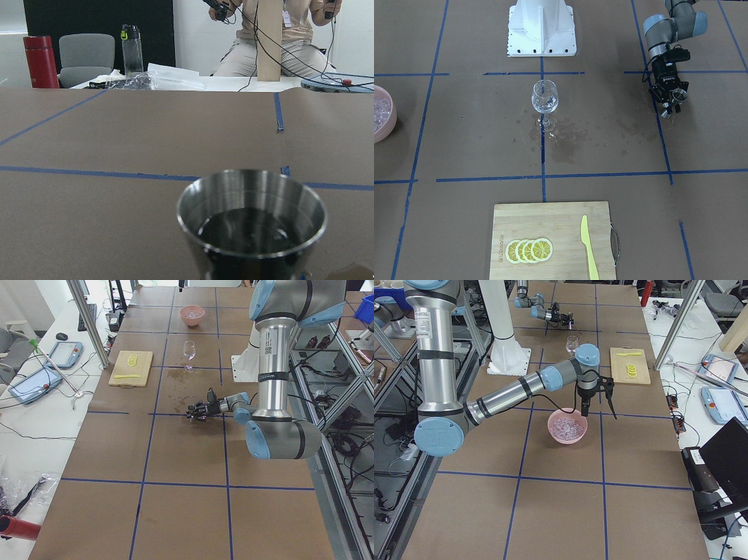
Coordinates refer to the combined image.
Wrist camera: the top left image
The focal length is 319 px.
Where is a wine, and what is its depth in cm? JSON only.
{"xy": [250, 233], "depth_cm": 12.1}
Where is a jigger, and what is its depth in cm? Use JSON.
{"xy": [250, 208], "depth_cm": 12.3}
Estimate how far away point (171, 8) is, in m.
2.412
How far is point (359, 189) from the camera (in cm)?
32.7
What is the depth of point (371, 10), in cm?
239.4
